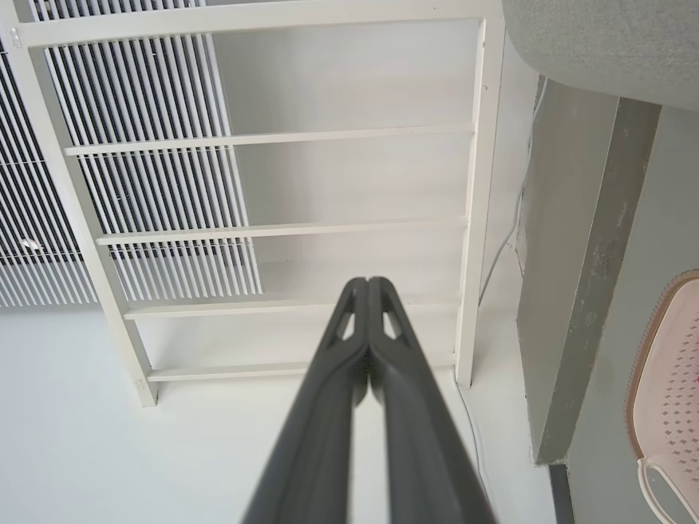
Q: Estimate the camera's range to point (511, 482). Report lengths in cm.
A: 96.7 cm
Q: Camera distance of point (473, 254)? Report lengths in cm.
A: 86.1 cm
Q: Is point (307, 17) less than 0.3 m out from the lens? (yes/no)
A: no
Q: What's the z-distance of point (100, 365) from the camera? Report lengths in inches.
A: 42.6 in
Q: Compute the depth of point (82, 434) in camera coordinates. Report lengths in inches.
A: 40.4 in
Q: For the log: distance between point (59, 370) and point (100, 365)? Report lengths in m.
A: 0.116 m
